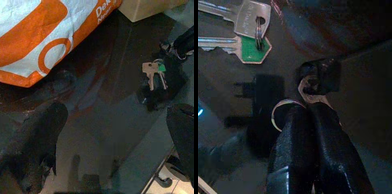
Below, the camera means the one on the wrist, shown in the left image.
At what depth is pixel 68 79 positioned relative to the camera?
0.877 feet

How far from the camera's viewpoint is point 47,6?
0.584 ft

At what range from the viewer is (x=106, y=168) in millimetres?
214

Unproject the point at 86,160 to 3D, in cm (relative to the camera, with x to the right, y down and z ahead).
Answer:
(-1.5, 8.4, 21.6)

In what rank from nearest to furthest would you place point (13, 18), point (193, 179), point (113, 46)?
point (193, 179)
point (13, 18)
point (113, 46)

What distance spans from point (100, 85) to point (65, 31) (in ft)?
0.310

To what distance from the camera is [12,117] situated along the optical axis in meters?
0.237

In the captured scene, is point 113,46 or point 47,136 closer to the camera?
point 47,136

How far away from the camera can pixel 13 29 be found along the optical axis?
17.1 cm

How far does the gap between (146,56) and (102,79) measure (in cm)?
9.6

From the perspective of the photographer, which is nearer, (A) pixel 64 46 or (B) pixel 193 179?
(B) pixel 193 179

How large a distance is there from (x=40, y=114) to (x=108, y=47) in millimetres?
249

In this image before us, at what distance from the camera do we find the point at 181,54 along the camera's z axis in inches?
11.48

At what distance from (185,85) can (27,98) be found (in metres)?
0.256

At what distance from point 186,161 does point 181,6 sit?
1.325ft

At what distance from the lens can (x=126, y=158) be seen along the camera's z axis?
221mm

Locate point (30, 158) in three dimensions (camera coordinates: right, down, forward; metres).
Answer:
(-0.025, 0.023, 0.063)

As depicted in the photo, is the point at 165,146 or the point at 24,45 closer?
the point at 24,45

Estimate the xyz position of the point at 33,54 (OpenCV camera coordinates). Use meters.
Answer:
(-0.080, -0.054, 0.209)

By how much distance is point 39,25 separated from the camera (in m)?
0.187

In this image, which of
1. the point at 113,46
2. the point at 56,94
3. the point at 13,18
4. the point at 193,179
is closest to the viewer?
the point at 193,179

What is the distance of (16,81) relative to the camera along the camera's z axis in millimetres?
228

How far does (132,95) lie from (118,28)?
0.493 ft
